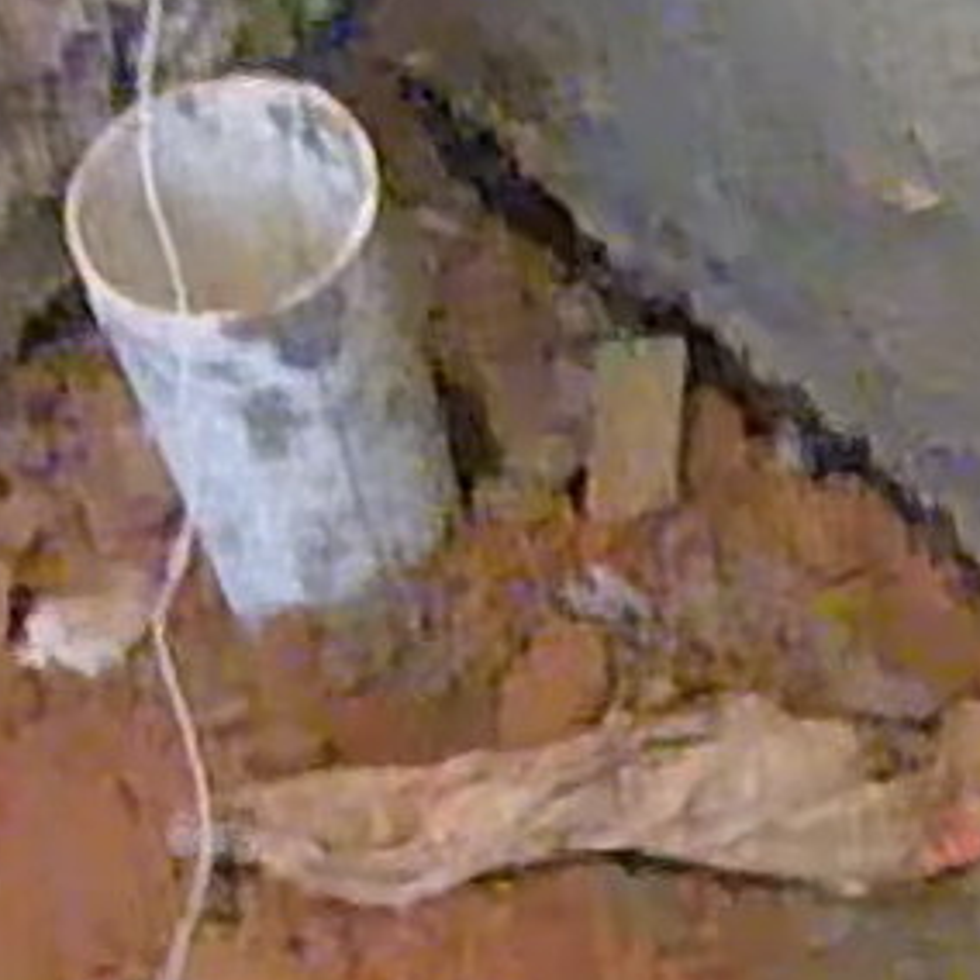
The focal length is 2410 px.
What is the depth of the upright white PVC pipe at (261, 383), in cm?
76.1
